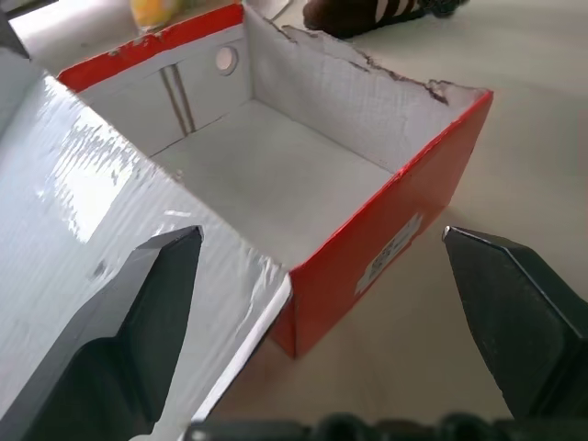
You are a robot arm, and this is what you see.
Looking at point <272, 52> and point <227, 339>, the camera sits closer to point <227, 339>.
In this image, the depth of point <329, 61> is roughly 24.8 centimeters.
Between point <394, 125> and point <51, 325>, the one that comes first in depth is point <51, 325>.
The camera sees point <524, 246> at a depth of 8.0 centimeters.
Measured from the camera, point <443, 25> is 36.9 centimeters away.
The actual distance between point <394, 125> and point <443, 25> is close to 21.0 centimeters.
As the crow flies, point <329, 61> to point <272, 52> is 6.0 centimeters.
